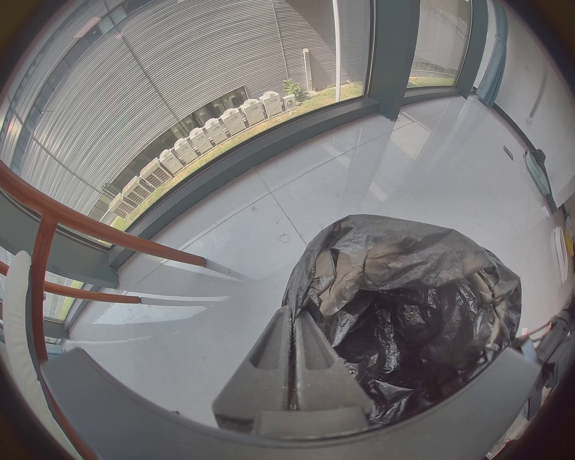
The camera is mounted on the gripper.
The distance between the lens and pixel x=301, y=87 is 43.6 cm.
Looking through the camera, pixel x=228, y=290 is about 38.2 cm away.
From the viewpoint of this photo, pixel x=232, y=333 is 33.9 cm away.
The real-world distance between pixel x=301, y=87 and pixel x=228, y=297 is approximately 72.3 cm.
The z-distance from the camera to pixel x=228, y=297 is 37.6 cm.
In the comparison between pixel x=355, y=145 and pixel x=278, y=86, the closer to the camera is pixel x=278, y=86.
